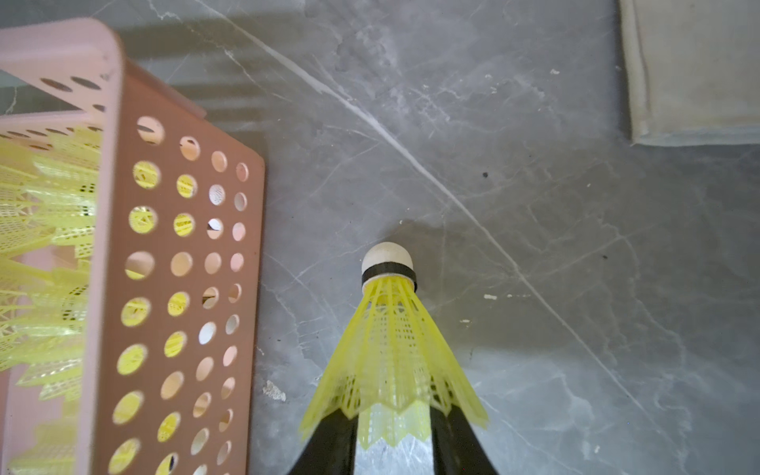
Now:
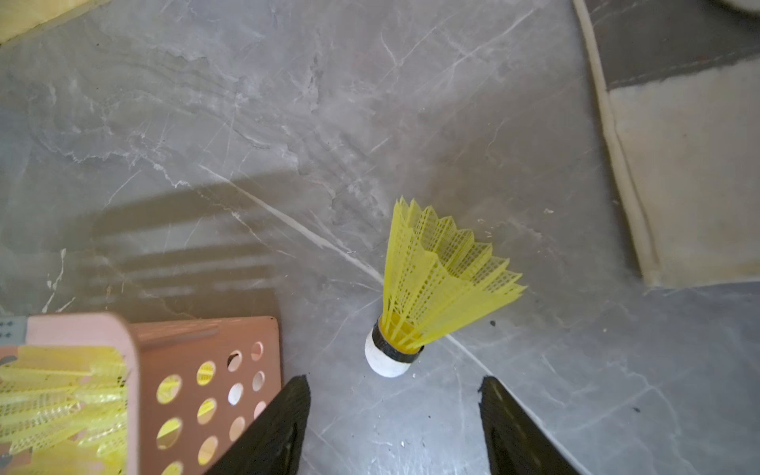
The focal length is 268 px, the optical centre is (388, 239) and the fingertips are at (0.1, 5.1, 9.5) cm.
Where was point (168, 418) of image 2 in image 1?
[147, 159]
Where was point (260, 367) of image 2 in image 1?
[243, 190]
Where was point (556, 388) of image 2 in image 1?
[535, 236]
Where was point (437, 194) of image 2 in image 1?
[448, 48]
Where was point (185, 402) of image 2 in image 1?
[164, 157]
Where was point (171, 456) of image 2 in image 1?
[146, 199]
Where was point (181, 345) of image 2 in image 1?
[166, 98]
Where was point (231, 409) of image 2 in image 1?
[211, 206]
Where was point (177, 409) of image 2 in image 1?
[156, 156]
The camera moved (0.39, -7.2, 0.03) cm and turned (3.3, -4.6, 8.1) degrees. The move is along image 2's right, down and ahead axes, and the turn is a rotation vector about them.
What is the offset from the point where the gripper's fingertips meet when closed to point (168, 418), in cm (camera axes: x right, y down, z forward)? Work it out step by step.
Match in image 1: (147, 159)
Lens distortion: small
Corrected for the turn = (147, 159) rotated by (-3.3, 4.6, -8.1) degrees = (179, 211)
Parallax in y = 211 - 418 = -207 px
Pixels from centre = 211 - 239 = -28 px
Depth = (focal length * move down - pixels from centre * move ahead) / parallax = (268 * (-7.2) - (-28) * 0.03) / (-207) = (-1929.6 - (-0.84)) / (-207) = -1928.76 / (-207) = 9.3 cm
Right of the camera ≈ -7.7 cm
Down from the camera ≈ 5.8 cm
Offset = (right, down, depth) - fingertips = (-7.7, 5.8, 9.3) - (0.1, 5.1, 9.5) = (-7.8, 0.7, -0.2) cm
Between the fingers? no
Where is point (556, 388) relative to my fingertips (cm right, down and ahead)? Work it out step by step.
Match in image 1: (535, 236)
Lens distortion: small
Corrected for the turn = (535, 236) rotated by (-3.3, 4.6, -8.1) degrees = (563, 228)
Parallax in y = 228 - 388 = -160 px
Pixels from centre = 228 - 239 = -11 px
Depth = (focal length * move down - pixels from centre * move ahead) / parallax = (268 * (-7.2) - (-11) * 0.03) / (-160) = (-1929.6 - (-0.33)) / (-160) = -1929.27 / (-160) = 12.1 cm
Right of the camera ≈ 7.6 cm
Down from the camera ≈ 6.3 cm
Offset = (right, down, depth) - fingertips = (7.6, 6.3, 12.1) - (0.1, 5.1, 9.5) = (7.5, 1.2, 2.6) cm
Between the fingers? no
